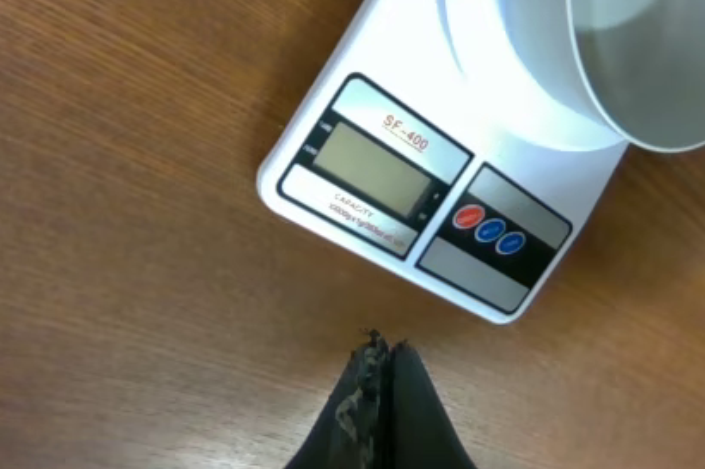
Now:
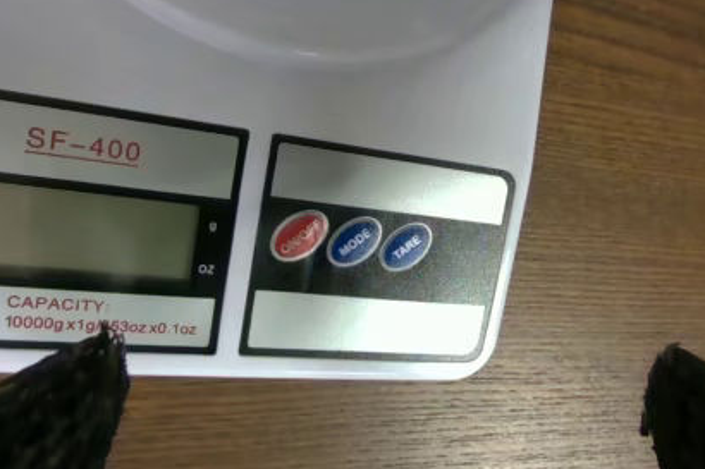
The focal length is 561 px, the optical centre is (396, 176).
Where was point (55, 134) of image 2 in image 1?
[397, 122]
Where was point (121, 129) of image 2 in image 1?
[424, 131]
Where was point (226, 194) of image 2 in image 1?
[449, 181]
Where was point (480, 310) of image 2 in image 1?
[526, 290]
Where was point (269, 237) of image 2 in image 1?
[455, 211]
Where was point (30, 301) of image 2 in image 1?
[343, 199]
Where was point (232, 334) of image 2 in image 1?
[416, 254]
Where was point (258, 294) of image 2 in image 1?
[437, 239]
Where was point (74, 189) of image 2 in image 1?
[390, 152]
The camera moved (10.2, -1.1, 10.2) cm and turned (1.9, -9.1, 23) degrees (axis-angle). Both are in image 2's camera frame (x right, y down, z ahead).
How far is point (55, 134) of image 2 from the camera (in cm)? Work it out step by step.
In image 1: (397, 122)
Lens distortion: small
Without the rotation = (397, 122) rotated by (-1.9, 9.1, -23) degrees = (467, 126)
Disparity in x = 467 − 55 = 412 px
Pixels from centre = 467 − 396 = 71 px
Depth = (focal length × move right − pixels from centre × move ahead) / disparity = (561 × 10.2 − 71 × 10.2) / 412 = (5722.2 − 724.2) / 412 = 4998 / 412 = 12.1 cm
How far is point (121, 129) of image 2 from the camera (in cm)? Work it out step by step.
In image 1: (424, 131)
Lens distortion: small
Without the rotation = (424, 131) rotated by (-1.9, 9.1, -23) degrees = (496, 123)
Disparity in x = 496 − 121 = 375 px
Pixels from centre = 496 − 396 = 100 px
Depth = (focal length × move right − pixels from centre × move ahead) / disparity = (561 × 10.2 − 100 × 10.2) / 375 = (5722.2 − 1020) / 375 = 4702.2 / 375 = 12.5 cm
